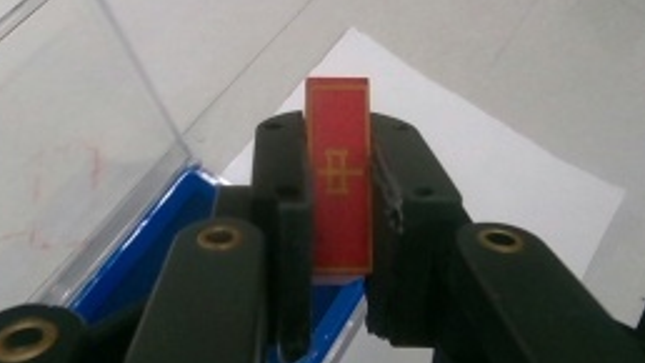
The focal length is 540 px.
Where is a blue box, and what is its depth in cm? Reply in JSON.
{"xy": [148, 241], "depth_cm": 19.6}
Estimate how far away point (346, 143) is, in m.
0.105
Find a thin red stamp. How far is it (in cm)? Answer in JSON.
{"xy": [338, 176], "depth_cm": 10.4}
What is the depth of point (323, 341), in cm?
18.9
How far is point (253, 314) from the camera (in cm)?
6.5
